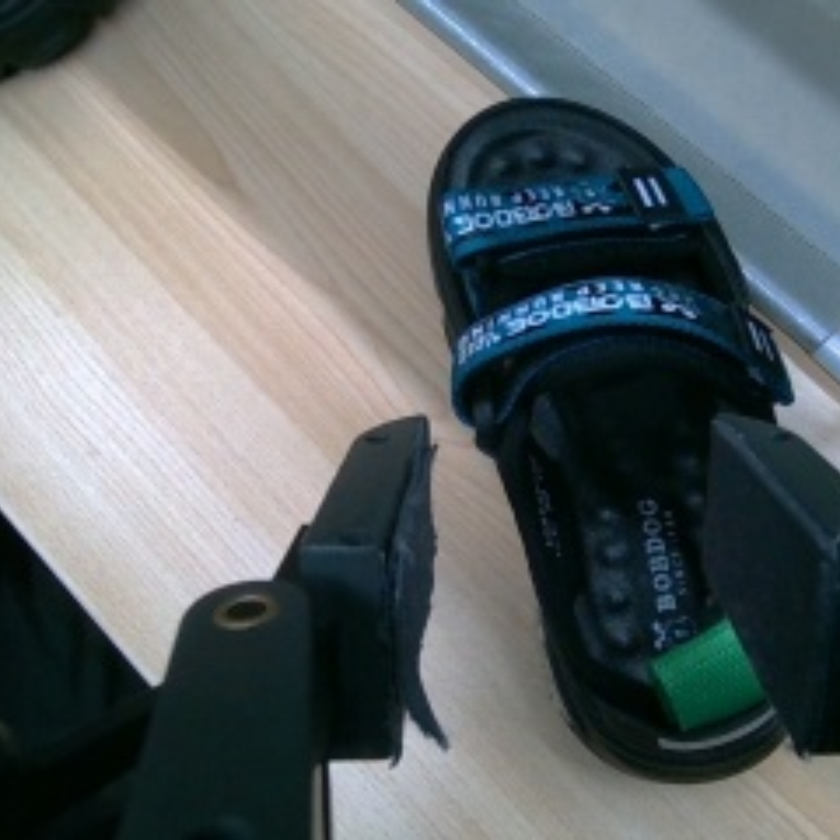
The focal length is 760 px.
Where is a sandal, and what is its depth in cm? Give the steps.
Location: (607, 341)
Endpoints: (507, 478), (786, 377)
Size in pixels = √((786 - 507)² + (478 - 377)²) = 297 px
Physical size ≈ 6.1 cm
Distance = focal length × physical size / size in pixels = 760 × 6.1 / 297 = 15.6 cm
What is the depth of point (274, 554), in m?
0.228
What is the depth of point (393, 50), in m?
0.262
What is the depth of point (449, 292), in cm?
21.1
